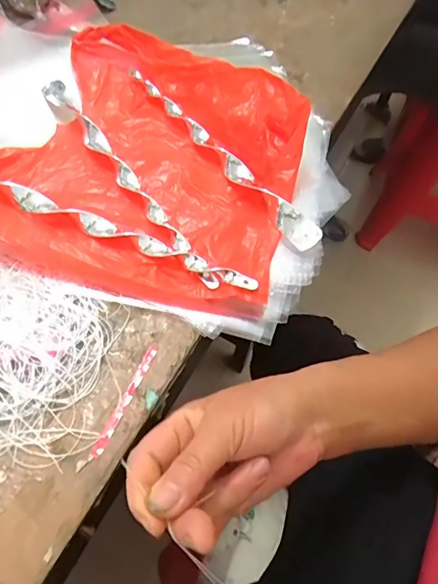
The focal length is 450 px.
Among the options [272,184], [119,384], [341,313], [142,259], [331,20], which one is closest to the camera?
[119,384]

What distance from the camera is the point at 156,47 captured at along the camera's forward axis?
50.4cm

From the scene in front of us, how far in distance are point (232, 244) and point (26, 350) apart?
176 mm

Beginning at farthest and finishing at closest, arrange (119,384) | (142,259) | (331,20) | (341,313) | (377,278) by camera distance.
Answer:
(341,313) → (377,278) → (331,20) → (142,259) → (119,384)

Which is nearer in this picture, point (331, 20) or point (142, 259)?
point (142, 259)

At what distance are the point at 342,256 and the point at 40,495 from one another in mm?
1372

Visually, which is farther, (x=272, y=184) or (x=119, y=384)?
(x=272, y=184)

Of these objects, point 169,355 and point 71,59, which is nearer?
point 169,355

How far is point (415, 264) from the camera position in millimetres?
1484

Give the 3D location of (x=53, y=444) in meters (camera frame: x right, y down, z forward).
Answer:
(-0.107, 0.099, 0.292)

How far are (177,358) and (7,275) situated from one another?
5.93 inches

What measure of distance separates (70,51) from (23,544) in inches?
17.96

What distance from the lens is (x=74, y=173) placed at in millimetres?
411

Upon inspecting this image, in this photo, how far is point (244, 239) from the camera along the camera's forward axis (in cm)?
37.9

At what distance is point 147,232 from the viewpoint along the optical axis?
375 millimetres

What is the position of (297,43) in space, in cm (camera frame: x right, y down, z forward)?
(11.1, -35.1, 63.6)

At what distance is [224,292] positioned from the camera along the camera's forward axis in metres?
0.344

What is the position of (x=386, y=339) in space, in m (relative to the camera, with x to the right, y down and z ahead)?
(0.675, 0.191, 1.822)

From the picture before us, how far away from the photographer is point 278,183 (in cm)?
40.6

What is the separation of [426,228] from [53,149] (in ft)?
3.831

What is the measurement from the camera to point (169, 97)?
0.475 meters

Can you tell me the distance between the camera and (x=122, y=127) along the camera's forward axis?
44.6 centimetres

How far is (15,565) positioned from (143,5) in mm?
718
